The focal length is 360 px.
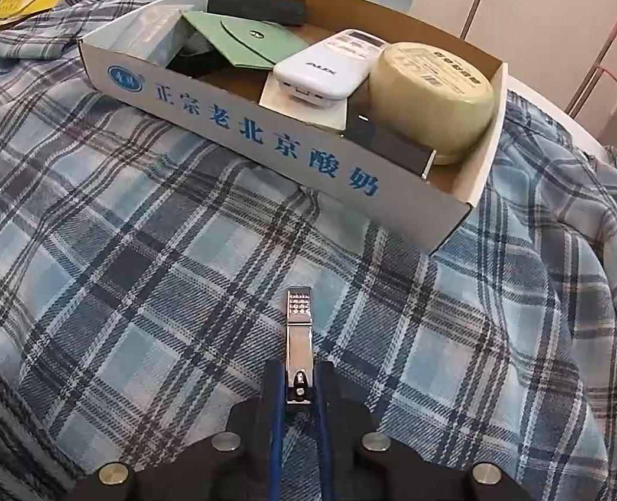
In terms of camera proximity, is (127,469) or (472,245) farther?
(472,245)

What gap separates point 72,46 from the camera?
0.248 m

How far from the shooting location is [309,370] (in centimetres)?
12.5

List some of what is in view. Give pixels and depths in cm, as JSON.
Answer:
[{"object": "green pouch", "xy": [246, 38], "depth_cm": 18.8}, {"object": "metal nail clipper", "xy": [298, 338], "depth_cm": 13.1}, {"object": "box", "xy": [271, 137], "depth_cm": 15.6}, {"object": "white remote", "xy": [326, 67], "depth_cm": 17.5}, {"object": "round yellow tin", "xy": [431, 90], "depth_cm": 16.0}, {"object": "blue plaid cloth", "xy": [117, 249], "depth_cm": 14.5}]

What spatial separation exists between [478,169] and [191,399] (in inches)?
5.91

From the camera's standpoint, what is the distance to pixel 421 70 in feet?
0.555

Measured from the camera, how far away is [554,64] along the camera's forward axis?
3.390ft

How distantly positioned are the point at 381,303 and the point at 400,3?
3349 millimetres

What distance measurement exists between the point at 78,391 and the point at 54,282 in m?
0.051

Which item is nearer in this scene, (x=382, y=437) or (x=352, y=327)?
(x=382, y=437)

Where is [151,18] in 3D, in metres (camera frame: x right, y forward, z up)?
(-0.100, 0.187, 0.155)

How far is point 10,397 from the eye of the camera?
9.0cm

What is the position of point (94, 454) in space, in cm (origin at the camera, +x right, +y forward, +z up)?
(-7.6, 9.8, -7.1)

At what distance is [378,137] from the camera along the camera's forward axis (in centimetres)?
15.6

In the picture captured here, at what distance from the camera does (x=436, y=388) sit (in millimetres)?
132

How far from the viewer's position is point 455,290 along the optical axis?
0.146 metres

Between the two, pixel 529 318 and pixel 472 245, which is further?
pixel 472 245

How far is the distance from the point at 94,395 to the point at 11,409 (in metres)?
0.035
